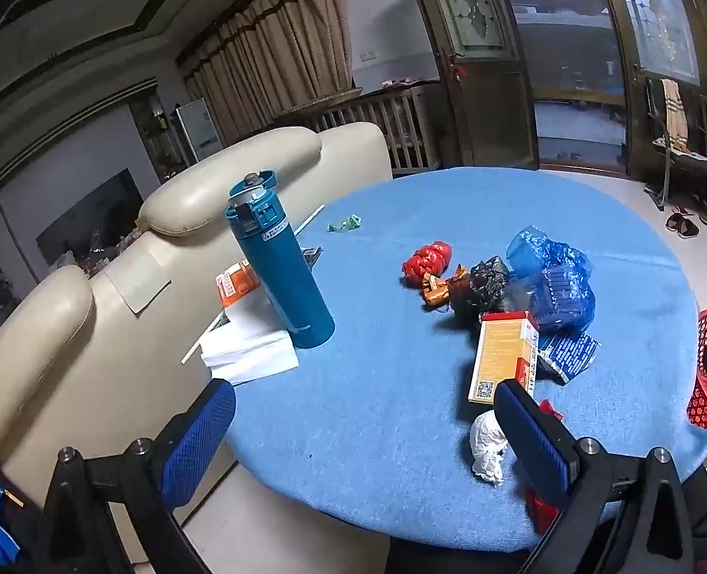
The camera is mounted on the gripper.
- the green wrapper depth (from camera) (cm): 71
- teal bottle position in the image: (278, 261)
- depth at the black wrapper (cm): 34
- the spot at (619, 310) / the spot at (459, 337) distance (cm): 24
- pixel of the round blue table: (388, 424)
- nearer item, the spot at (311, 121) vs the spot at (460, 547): spot at (460, 547)
